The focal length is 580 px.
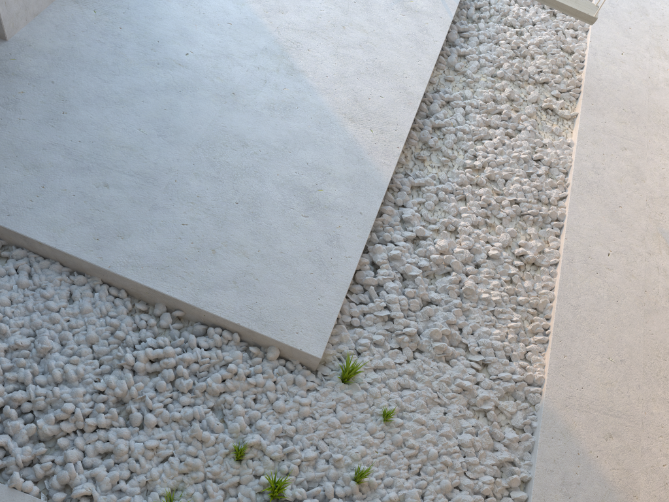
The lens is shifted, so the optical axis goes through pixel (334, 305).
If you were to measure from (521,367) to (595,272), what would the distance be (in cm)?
65

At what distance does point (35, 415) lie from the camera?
171cm

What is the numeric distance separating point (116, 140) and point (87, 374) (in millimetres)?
932

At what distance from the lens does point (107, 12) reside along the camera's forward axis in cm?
254

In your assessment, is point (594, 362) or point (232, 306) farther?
point (594, 362)

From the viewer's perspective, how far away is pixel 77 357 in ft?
5.92

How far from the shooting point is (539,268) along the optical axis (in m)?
2.54

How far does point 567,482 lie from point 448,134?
169 cm

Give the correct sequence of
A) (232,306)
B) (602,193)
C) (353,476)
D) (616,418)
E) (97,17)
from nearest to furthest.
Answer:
1. (353,476)
2. (232,306)
3. (616,418)
4. (97,17)
5. (602,193)

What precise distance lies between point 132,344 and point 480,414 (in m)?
1.25

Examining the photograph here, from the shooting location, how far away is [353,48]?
2.83 m

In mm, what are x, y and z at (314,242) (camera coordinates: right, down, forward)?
(-75, -239, 2181)

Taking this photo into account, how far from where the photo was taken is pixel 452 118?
2882mm

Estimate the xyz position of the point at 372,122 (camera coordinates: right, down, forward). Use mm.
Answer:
(169, -823, 2594)

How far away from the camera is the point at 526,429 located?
6.89ft

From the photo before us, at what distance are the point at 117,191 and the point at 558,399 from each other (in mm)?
1796

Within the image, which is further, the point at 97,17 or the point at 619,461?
the point at 97,17

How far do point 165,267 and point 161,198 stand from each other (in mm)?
301

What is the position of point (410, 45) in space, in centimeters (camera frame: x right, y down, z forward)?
(39, -133, 296)

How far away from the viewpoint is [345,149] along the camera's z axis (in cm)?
247

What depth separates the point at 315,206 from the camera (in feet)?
7.44

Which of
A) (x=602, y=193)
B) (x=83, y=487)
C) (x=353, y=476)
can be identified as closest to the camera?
(x=83, y=487)

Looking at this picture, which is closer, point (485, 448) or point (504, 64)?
point (485, 448)
